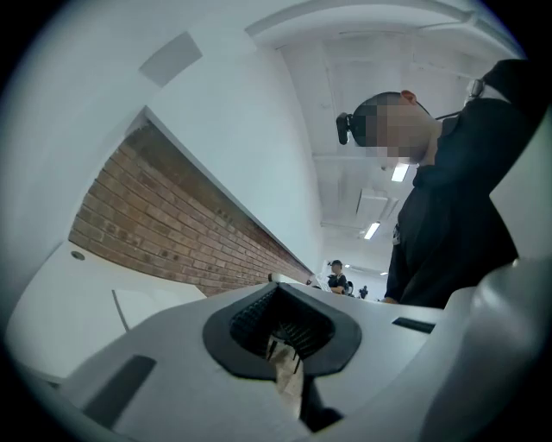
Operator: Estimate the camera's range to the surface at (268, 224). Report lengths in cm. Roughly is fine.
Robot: I'd say 131 cm.
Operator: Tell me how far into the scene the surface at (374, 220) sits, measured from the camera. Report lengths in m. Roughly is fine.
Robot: Estimated at 2.92 m.
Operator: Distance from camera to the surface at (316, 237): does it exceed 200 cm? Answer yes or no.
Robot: Yes.
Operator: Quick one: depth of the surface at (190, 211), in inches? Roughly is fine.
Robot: Maybe 29 in.
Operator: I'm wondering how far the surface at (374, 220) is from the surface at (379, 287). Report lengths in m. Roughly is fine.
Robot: It comes to 3.94 m.
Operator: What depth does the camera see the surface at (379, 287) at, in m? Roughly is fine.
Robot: 4.47 m or so.
